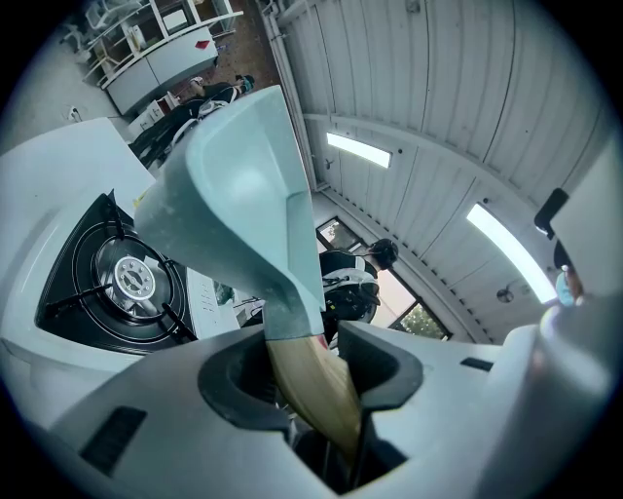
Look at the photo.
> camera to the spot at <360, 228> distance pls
Roughly 313.2 cm from the viewpoint.
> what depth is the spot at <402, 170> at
The spot at <402, 170> sits about 171.9 cm away.
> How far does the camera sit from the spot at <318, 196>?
Depth: 388.2 cm.
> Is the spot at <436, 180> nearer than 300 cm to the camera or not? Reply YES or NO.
YES
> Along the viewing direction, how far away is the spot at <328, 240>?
I'd say 338.7 cm.
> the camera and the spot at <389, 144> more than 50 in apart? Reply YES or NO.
YES
